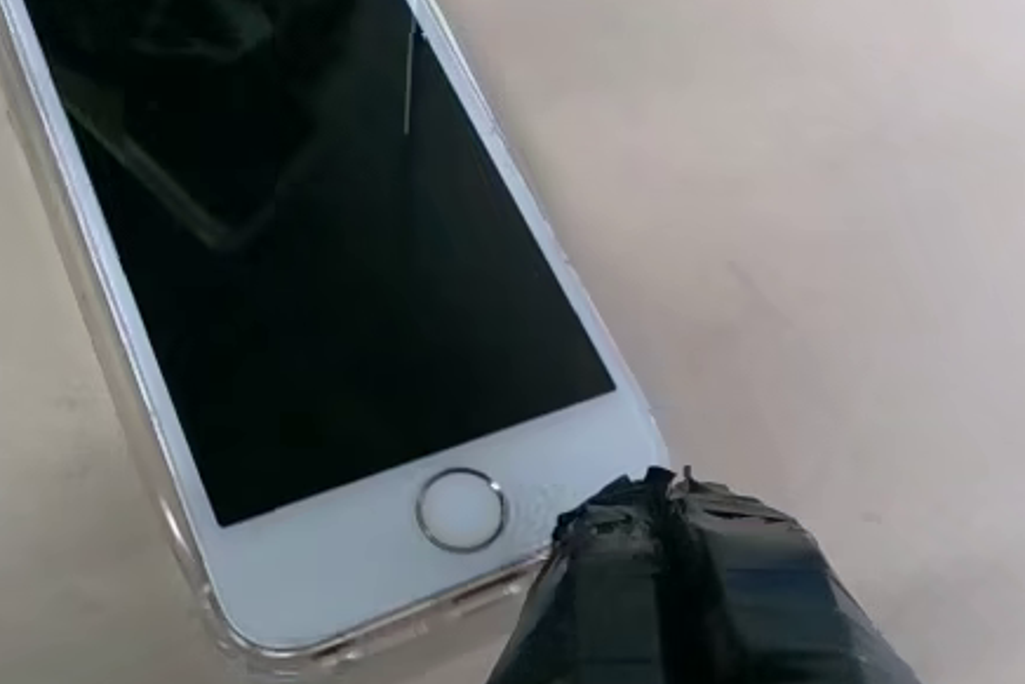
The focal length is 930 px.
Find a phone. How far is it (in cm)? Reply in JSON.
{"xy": [438, 412], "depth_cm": 11.9}
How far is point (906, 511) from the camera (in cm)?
14.0
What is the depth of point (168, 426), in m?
0.11
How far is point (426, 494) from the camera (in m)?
0.11
